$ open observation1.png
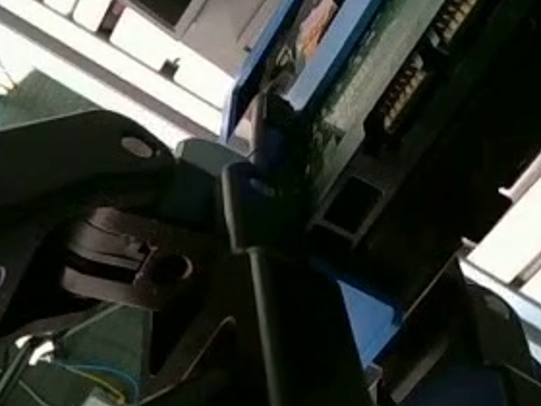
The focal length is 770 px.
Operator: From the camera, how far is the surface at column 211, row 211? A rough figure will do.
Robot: Looks like 0.12 m.
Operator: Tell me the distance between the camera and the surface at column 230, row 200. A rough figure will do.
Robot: About 0.12 m from the camera.
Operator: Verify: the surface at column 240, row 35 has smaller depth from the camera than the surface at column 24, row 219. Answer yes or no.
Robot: No
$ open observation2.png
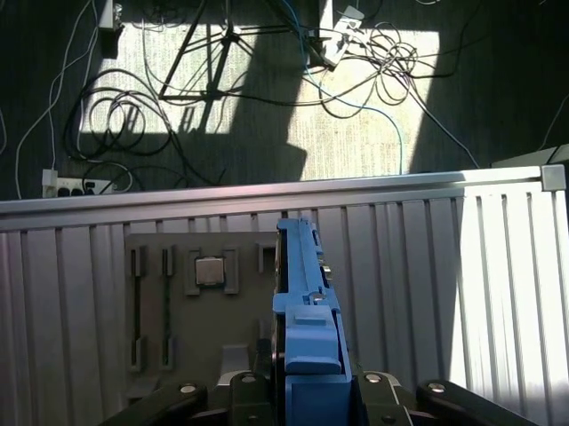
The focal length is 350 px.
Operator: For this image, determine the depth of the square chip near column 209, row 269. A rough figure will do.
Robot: Somewhere near 0.43 m.
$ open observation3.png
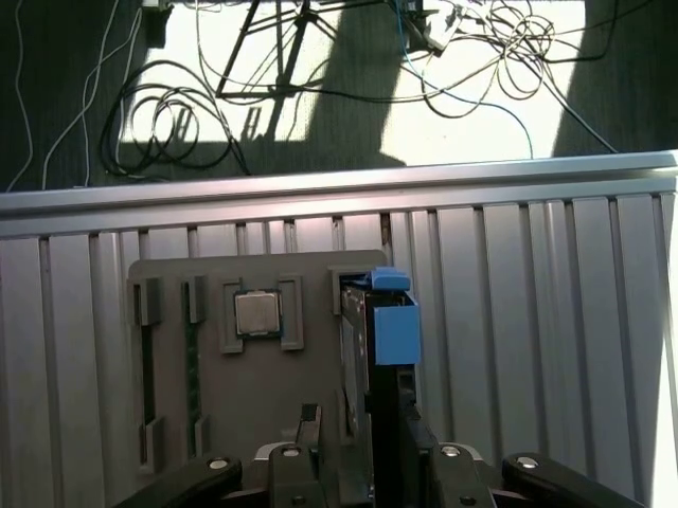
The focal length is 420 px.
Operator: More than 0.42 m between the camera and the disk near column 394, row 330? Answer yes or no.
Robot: No
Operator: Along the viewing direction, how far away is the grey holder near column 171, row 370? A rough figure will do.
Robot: Maybe 0.33 m.
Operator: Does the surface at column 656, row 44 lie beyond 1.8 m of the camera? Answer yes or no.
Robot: No
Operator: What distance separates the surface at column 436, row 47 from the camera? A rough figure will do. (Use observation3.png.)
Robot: Depth: 1.22 m.
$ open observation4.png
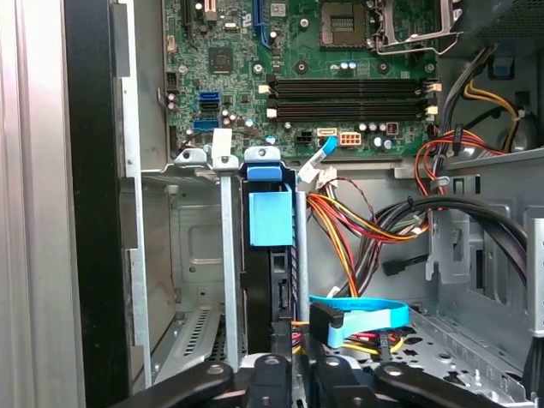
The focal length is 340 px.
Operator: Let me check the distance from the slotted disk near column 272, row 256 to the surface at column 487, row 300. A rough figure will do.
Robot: They're about 0.19 m apart.
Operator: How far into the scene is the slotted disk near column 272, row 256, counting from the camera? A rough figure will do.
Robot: Approximately 0.17 m.
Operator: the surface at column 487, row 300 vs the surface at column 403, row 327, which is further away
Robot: It would be the surface at column 403, row 327.
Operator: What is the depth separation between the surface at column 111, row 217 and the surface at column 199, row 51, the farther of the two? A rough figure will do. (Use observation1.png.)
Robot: Around 0.29 m, I think.
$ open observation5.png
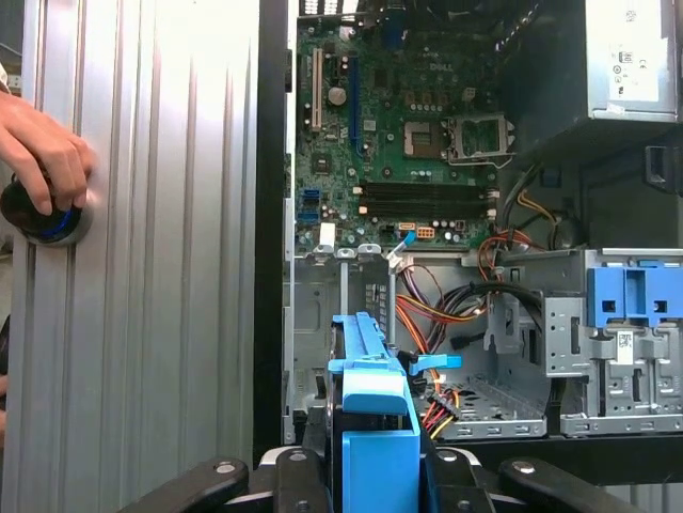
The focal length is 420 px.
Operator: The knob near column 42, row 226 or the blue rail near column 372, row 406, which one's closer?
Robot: the blue rail
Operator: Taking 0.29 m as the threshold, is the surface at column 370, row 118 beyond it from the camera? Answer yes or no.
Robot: Yes
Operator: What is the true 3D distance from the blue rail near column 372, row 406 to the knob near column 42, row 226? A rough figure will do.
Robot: Estimated: 0.42 m.
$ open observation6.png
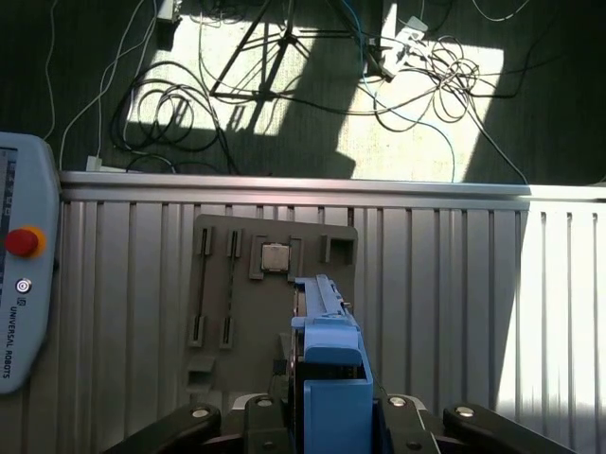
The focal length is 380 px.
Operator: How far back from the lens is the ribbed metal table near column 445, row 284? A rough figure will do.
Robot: Its depth is about 0.51 m.
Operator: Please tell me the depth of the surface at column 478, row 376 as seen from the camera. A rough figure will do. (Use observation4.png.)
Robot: About 0.21 m.
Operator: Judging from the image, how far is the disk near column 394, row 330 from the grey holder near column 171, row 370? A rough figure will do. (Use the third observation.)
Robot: Looks like 0.22 m.
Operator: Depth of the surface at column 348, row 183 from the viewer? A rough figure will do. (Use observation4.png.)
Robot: Roughly 0.32 m from the viewpoint.
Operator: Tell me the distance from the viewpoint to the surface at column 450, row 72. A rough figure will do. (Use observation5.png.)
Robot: The depth is 0.47 m.
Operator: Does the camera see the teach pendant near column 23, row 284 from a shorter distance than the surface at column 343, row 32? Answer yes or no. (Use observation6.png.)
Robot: Yes
